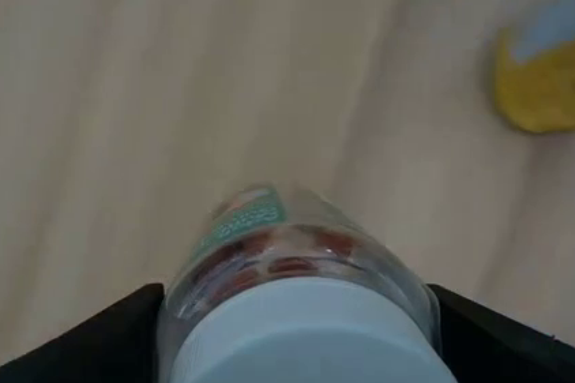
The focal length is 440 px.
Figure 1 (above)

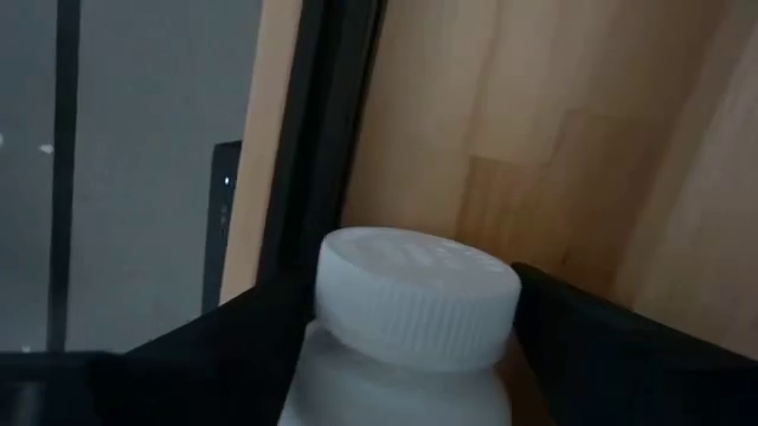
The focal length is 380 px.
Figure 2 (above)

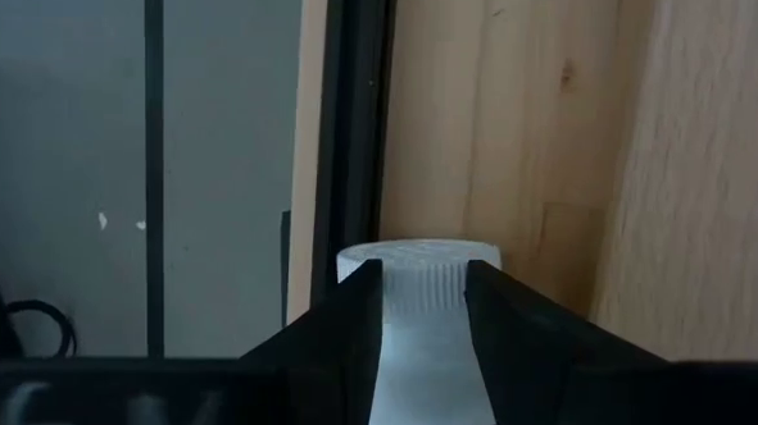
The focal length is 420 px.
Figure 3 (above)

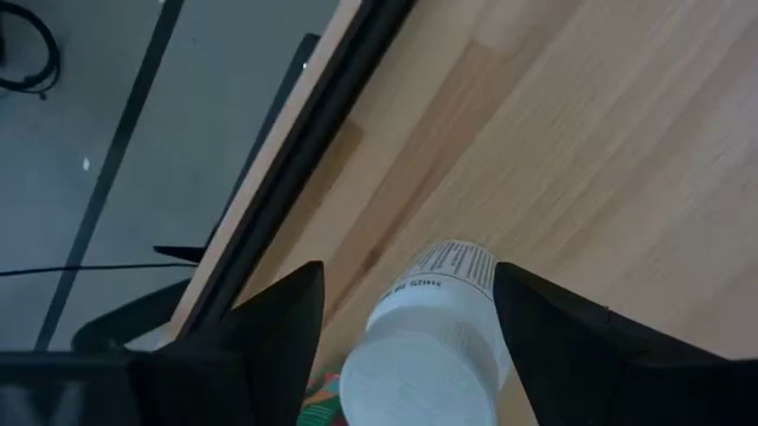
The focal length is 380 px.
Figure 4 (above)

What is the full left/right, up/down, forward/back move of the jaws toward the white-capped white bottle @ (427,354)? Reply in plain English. About 0.2cm to the right, 1.2cm down and 1.5cm back.
